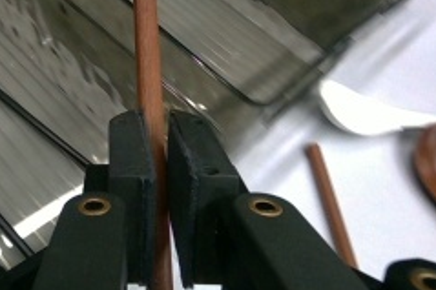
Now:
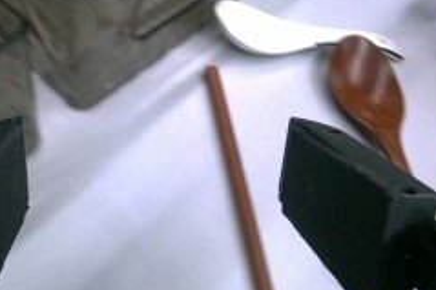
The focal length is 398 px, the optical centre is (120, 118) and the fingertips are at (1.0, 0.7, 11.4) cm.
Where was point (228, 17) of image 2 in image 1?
[331, 100]
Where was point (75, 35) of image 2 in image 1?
[232, 128]
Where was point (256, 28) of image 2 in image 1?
[350, 108]
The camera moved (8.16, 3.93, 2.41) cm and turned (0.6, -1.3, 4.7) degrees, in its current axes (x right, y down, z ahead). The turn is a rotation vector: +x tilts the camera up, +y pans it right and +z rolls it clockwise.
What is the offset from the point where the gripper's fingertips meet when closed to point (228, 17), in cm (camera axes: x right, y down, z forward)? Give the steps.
Match in image 1: (331, 100)
Lens distortion: small
With the camera's turn undone = (331, 100) rotated by (-0.6, 1.3, -4.7) degrees = (341, 86)
Shift in x = 341 - 228 = 113 px
Pixels from centre = 341 - 120 = 221 px
Depth = (focal length * move right - pixels from centre * move ahead) / shift = (398 * 8.16 - 221 * 2.41) / 113 = (3247.68 - 532.61) / 113 = 2715.07 / 113 = 24.0 cm
Right of the camera = (x - centre x) * depth / focal length = (228 - 120) * 24.0 / 398 = 6.5 cm
Down from the camera = (y - centre y) * depth / focal length = (17 - 118) * 24.0 / 398 = -6.1 cm
From the fingertips = (right, down, depth) - fingertips = (6.5, -6.1, 24.0) - (1.0, 0.7, 11.4) = (5.5, -6.8, 12.6) cm
If I closed now, would that point be between the fingertips? no
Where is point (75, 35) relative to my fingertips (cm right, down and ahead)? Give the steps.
Match in image 1: (232, 128)
Lens distortion: small
With the camera's turn undone = (232, 128) rotated by (-0.6, 1.3, -4.7) degrees = (242, 123)
Shift in x = 242 - 75 = 167 px
Pixels from centre = 242 - 120 = 122 px
Depth = (focal length * move right - pixels from centre * move ahead) / shift = (398 * 8.16 - 122 * 2.41) / 167 = (3247.68 - 294.02) / 167 = 2953.66 / 167 = 17.7 cm
Right of the camera = (x - centre x) * depth / focal length = (75 - 120) * 17.7 / 398 = -2.0 cm
Down from the camera = (y - centre y) * depth / focal length = (35 - 118) * 17.7 / 398 = -3.7 cm
From the fingertips = (right, down, depth) - fingertips = (-2.0, -3.7, 17.7) - (1.0, 0.7, 11.4) = (-3.0, -4.4, 6.3) cm
If I closed now, would that point be between the fingertips? no
